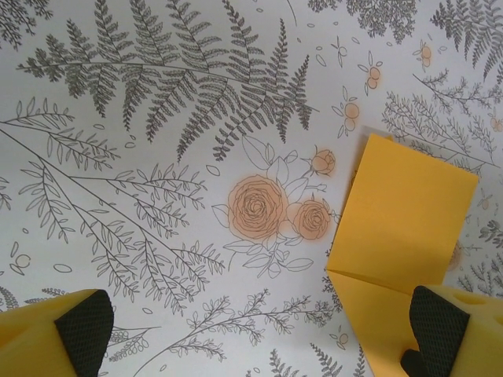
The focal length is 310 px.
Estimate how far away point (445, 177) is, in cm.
22.5
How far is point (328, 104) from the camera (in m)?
0.209
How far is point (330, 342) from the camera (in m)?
0.212
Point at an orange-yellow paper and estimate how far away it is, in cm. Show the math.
Location: (407, 204)
Edge pixels: (358, 340), (425, 156)
Apparent size = √((425 - 358)² + (340 - 156)²) = 196 px
Real size ≈ 14.2 cm
Distance = focal length · real size / apparent size = 310 · 14.2 / 196 = 22.5 cm
